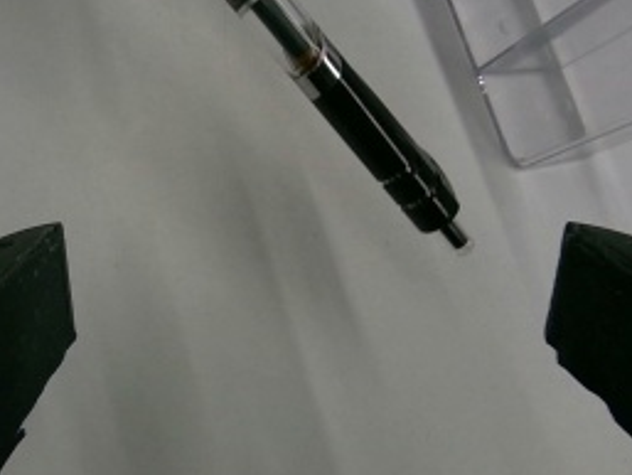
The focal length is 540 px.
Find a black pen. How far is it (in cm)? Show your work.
Location: (404, 166)
Edge pixels: (302, 87), (340, 55)
Span in pixels = √((340 − 302)² + (87 − 55)²) = 50 px
Real span ≈ 1.1 cm
Distance from the camera = focal length × real span ÷ span in pixels = 540 × 1.1 ÷ 50 = 11.9 cm
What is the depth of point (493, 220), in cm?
19.9
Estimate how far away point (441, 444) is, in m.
0.162
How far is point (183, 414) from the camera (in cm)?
13.3
